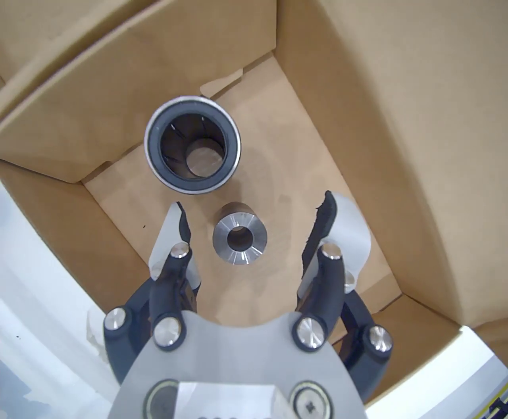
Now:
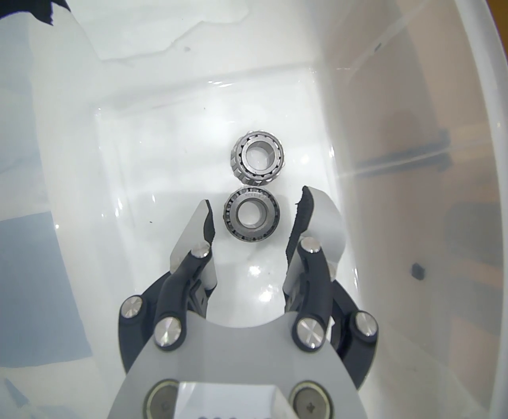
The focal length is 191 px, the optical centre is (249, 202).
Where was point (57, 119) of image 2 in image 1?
out of view
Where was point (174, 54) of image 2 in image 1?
out of view
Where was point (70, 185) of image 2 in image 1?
out of view
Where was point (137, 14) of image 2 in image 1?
out of view
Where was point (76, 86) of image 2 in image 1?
out of view
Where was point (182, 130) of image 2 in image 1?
out of view
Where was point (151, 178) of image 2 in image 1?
out of view
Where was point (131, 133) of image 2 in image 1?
out of view
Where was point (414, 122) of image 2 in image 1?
out of view
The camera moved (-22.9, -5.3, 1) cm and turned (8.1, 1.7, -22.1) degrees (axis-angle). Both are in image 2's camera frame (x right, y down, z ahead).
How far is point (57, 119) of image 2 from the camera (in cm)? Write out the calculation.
Same point in image 1: out of view, so can't triangulate
Depth by eye ≈ 12.4 cm
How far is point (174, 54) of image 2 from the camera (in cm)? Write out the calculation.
Same point in image 1: out of view, so can't triangulate
Depth by eye ≈ 13.3 cm
